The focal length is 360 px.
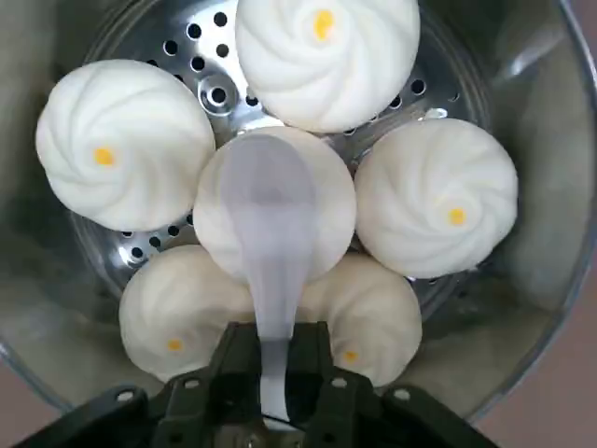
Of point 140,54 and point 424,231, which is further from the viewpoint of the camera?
point 140,54

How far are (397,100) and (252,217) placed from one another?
0.10 metres

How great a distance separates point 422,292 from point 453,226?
0.08 m

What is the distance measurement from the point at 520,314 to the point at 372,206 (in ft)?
0.27

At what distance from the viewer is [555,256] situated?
0.475 feet

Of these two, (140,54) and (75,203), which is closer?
(75,203)

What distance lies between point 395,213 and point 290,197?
50mm

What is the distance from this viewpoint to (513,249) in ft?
0.58

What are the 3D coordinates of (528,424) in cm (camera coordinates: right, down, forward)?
(23.3, 20.2, 36.8)

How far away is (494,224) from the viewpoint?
0.523 feet

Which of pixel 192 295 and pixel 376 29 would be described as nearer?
pixel 376 29

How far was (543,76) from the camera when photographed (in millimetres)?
130

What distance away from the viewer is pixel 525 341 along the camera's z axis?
151mm

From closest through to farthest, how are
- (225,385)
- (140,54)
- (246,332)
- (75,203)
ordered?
(225,385) → (246,332) → (75,203) → (140,54)

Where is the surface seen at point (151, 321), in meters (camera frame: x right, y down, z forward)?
(-0.073, 0.046, 0.175)

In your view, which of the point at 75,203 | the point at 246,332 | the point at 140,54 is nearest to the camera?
the point at 246,332

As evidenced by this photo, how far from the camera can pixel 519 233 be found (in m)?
0.17

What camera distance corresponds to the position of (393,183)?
161mm

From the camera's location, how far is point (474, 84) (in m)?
0.18

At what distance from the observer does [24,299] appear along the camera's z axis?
0.17 metres

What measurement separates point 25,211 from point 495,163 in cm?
22.1

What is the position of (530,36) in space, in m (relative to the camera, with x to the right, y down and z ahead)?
(0.080, -0.067, 0.124)

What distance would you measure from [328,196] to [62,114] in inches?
4.56
